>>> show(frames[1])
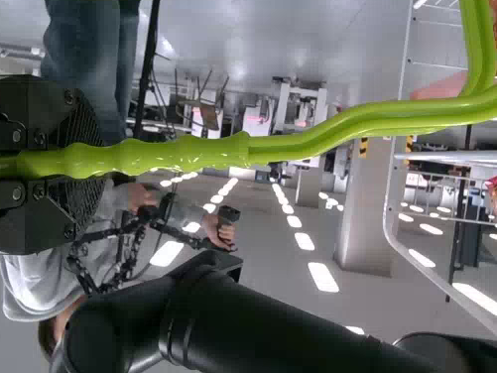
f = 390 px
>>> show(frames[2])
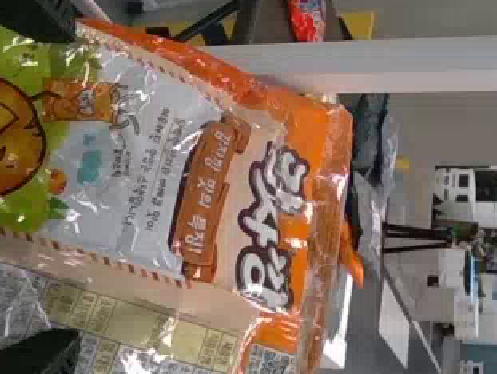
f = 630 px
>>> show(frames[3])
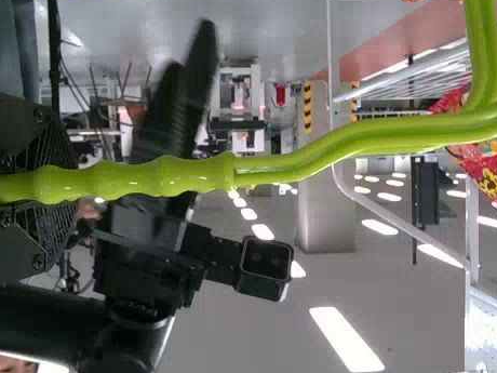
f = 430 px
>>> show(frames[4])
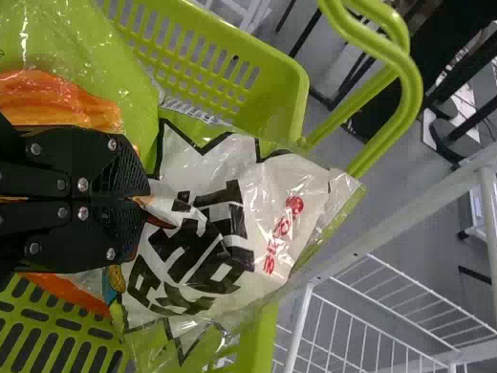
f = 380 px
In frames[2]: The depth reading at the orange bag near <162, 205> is 19.4cm.
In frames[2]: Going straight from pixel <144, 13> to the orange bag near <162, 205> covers 195.0cm.
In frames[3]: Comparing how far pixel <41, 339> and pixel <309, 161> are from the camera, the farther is pixel <41, 339>.
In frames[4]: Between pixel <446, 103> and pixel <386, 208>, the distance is 123.3cm.
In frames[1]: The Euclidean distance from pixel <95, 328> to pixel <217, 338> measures 10.5cm.
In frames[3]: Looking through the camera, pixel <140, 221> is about 32.6cm away.
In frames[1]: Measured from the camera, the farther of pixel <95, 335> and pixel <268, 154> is pixel <95, 335>.
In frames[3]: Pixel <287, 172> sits 16.5cm from the camera.
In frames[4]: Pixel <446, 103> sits 246.7cm from the camera.
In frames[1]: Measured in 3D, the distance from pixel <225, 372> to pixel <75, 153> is 22.3cm.
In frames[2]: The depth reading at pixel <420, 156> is 232.1cm.
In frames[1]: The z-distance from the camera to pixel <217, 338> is 31.1cm.
